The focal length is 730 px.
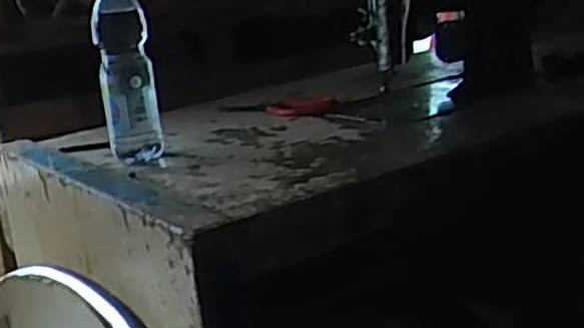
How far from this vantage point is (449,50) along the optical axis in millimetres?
1156

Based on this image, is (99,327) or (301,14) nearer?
(99,327)

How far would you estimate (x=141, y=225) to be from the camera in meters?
0.672

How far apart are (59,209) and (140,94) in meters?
0.171

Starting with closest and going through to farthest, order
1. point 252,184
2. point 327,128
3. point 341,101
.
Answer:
1. point 252,184
2. point 327,128
3. point 341,101

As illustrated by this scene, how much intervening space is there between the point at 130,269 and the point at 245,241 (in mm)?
144

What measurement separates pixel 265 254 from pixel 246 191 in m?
0.076

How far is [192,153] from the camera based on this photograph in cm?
90.5

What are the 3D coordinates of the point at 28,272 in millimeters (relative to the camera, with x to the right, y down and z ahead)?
(-187, 77, 504)

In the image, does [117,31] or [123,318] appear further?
[117,31]

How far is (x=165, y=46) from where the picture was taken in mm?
1496

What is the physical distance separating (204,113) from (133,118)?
23.8 centimetres

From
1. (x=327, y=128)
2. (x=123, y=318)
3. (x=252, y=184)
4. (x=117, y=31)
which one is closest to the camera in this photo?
(x=123, y=318)

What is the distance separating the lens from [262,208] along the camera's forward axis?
0.665m

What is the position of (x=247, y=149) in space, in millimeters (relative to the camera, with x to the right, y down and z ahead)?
(-54, -17, 890)

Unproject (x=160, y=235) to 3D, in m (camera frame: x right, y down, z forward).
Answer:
(-0.116, 0.063, 0.642)

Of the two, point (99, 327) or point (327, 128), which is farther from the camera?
point (327, 128)

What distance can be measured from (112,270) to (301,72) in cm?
82.2

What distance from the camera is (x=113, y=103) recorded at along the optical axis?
87.4cm

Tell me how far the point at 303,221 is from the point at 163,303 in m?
0.151

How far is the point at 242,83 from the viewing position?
151.3 centimetres

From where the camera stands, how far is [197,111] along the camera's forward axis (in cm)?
112.9

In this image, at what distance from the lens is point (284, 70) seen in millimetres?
1508
